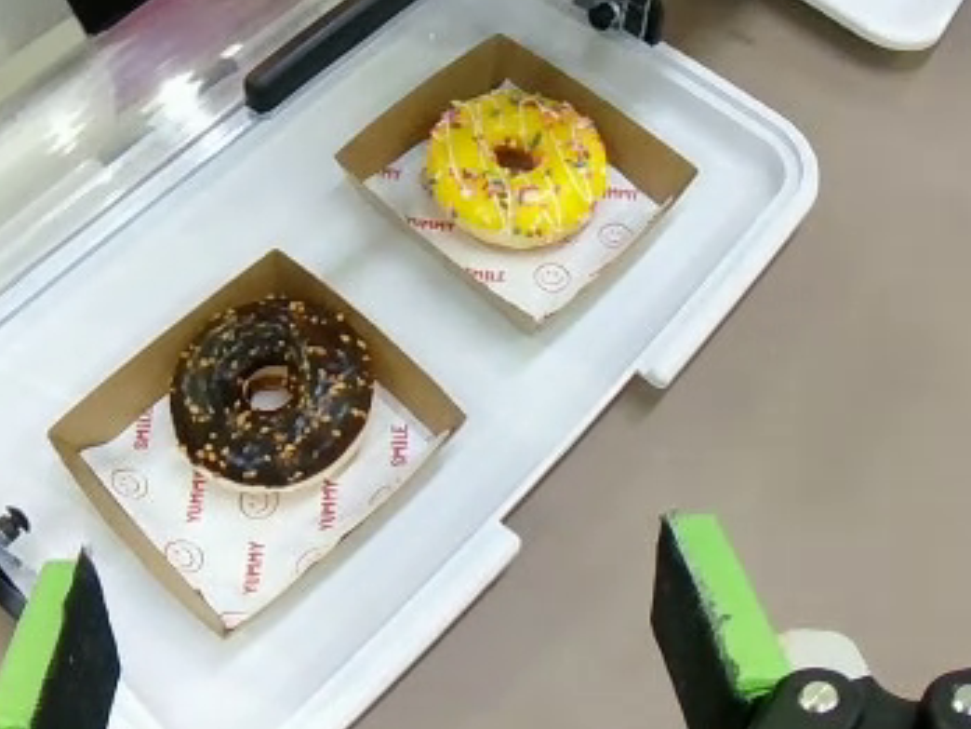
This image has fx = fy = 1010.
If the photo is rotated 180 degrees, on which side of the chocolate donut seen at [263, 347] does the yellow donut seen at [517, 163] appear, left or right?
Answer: left
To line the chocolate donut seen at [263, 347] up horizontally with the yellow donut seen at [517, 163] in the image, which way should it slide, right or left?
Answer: right
